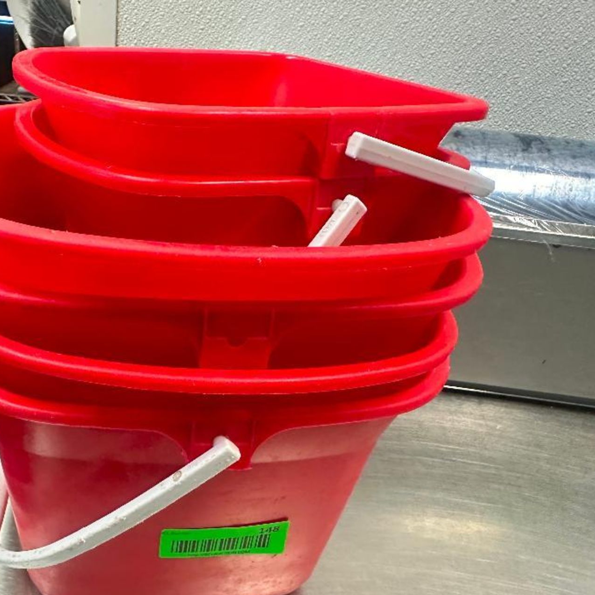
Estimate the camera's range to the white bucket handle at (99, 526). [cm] roughly 39.3 cm
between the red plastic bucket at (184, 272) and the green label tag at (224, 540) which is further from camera the green label tag
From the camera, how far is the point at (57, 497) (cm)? roughly 42.9 cm
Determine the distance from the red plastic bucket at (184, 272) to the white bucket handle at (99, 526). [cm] roughly 14.4 cm
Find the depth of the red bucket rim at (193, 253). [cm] roughly 32.7 cm
